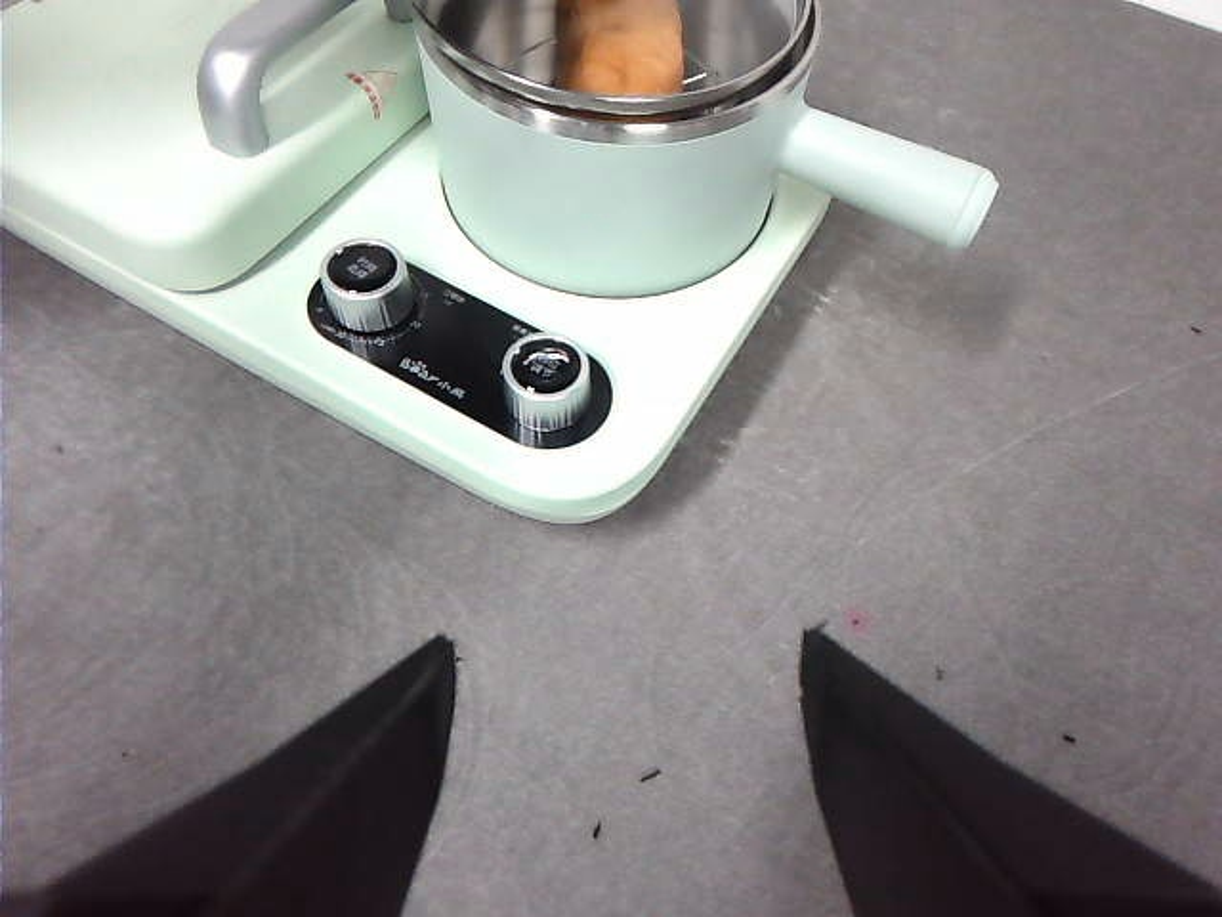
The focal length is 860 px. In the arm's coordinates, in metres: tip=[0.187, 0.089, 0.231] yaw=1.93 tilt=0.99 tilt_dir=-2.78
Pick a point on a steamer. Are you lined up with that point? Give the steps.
Steamer: at (613, 191)
Going straight down, the gripper lands at: (615, 900)
Gap right in the image ≈ -0.006 m
Gap up in the image ≈ 0.216 m
Image right, in the arm's axes = (cos(yaw), sin(yaw)) = (cos(1.93), sin(1.93)) = (-0.352, 0.936)
Image up, in the arm's axes = (-sin(yaw), cos(yaw)) = (-0.936, -0.352)
Move = gap right × image right + gap up × image up = -0.006 × (-0.352, 0.936) + 0.216 × (-0.936, -0.352) = (-0.200, -0.082) m
Target = tip + move = (0.187, 0.089) + (-0.200, -0.082) = (-0.013, 0.007) m
Length of the move = √((-0.200)² + (-0.082)²) = 0.216 m
Lined up (within 0.02 m)? 0.216 ≥ 0.02, so no
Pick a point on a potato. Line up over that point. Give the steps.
Potato: at (621, 42)
Going straight down, the gripper lands at: (615, 900)
Gap right in the image ≈ -0.004 m
Gap up in the image ≈ 0.270 m
Image right, in the arm's axes = (cos(yaw), sin(yaw)) = (cos(1.93), sin(1.93)) = (-0.352, 0.936)
Image up, in the arm's axes = (-sin(yaw), cos(yaw)) = (-0.936, -0.352)
Move = gap right × image right + gap up × image up = -0.004 × (-0.352, 0.936) + 0.270 × (-0.936, -0.352) = (-0.251, -0.099) m
Target = tip + move = (0.187, 0.089) + (-0.251, -0.099) = (-0.064, -0.010) m
Length of the move = √((-0.251)² + (-0.099)²) = 0.270 m
Lined up before moving (within 0.02 m)? 0.270 ≥ 0.02, so no
